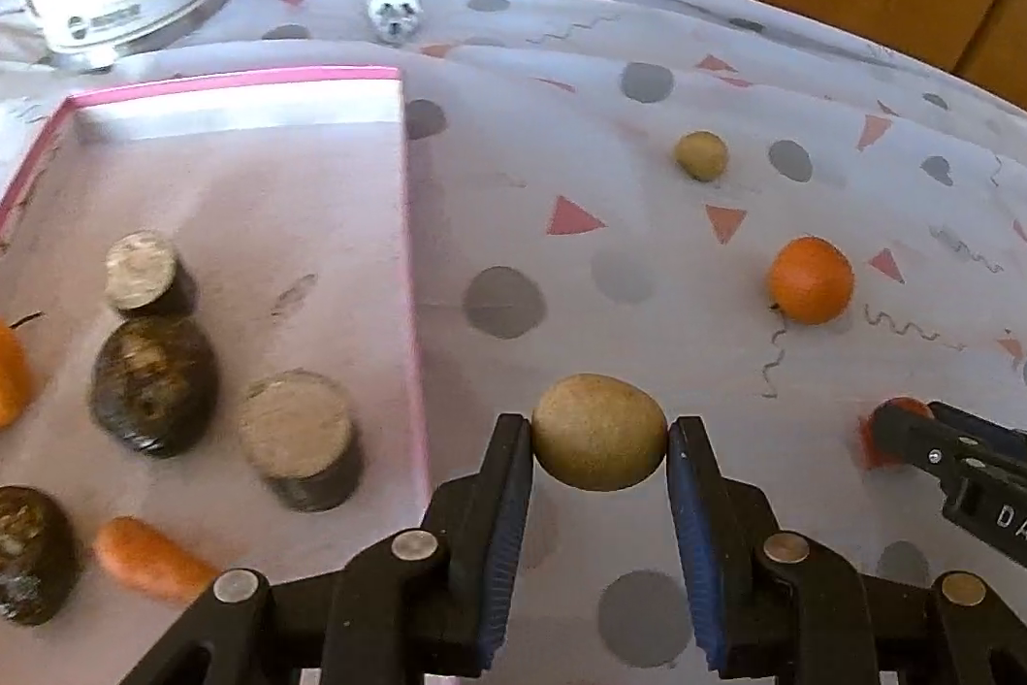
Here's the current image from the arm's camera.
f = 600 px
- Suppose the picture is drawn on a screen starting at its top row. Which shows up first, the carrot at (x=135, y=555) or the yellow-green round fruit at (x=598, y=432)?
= the yellow-green round fruit
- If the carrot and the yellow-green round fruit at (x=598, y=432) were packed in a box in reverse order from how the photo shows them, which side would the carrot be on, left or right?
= right
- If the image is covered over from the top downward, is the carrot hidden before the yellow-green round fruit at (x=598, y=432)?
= no
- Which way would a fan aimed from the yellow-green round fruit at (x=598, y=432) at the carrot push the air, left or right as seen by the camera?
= left
